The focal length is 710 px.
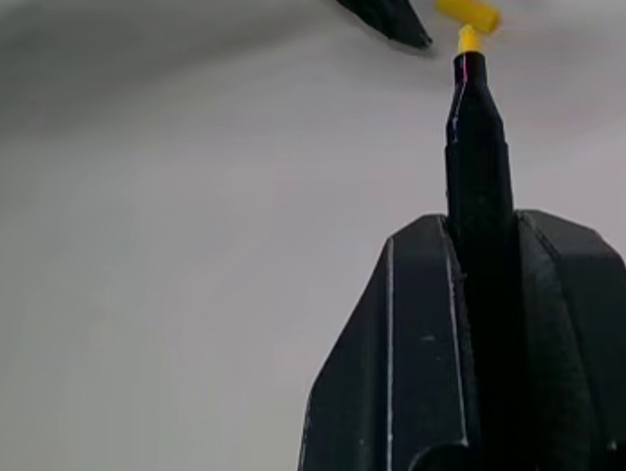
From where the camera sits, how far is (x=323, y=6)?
346 millimetres

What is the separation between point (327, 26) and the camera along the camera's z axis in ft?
1.105

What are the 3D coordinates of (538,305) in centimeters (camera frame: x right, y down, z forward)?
(2.5, 0.8, 7.7)

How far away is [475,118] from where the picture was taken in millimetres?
100

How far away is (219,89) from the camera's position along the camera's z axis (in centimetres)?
31.6

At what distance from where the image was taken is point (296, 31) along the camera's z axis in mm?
336

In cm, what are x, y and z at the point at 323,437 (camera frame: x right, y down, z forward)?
(0.1, 1.8, 6.3)

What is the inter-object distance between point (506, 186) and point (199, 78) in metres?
0.246

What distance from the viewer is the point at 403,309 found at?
7.1 centimetres

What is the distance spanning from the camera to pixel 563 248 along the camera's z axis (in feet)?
0.249

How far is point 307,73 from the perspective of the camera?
0.319 m

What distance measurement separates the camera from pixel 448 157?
99 millimetres

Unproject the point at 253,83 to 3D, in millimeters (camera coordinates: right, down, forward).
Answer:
(-26, -67, 316)
